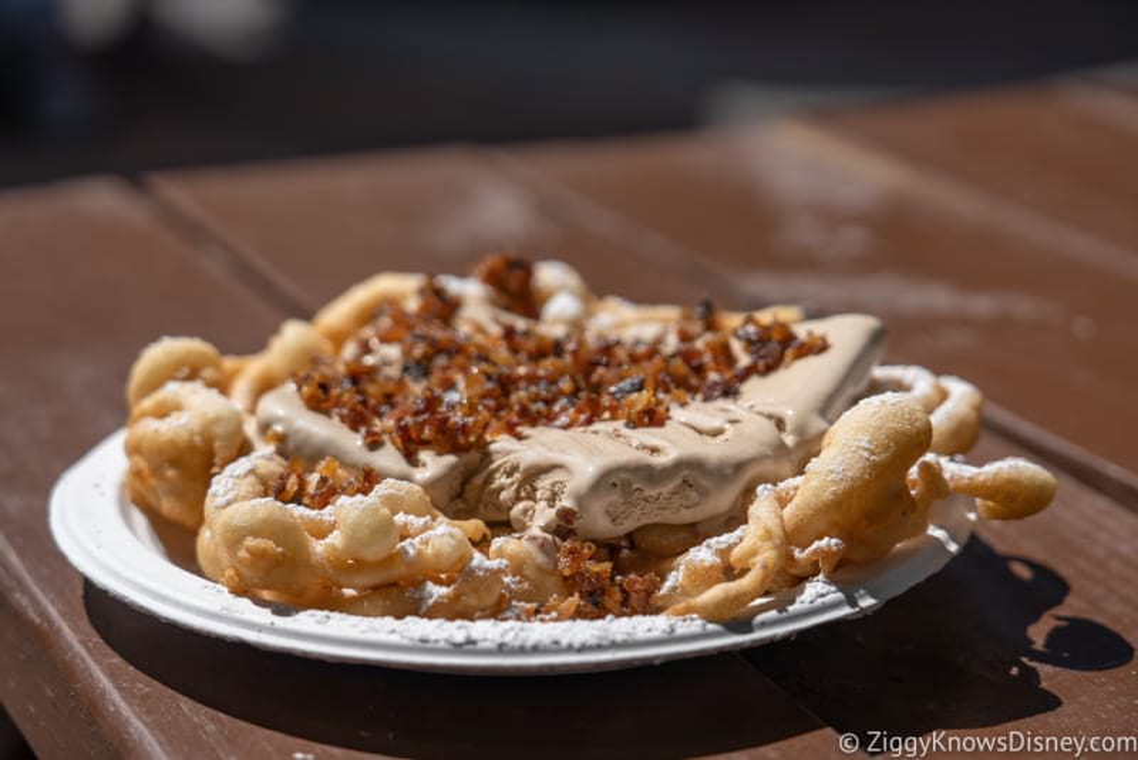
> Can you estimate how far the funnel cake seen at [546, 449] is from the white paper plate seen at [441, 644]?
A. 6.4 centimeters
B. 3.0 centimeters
A.
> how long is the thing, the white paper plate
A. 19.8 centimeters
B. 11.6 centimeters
A.
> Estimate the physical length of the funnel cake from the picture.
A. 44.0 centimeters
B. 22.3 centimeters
B.
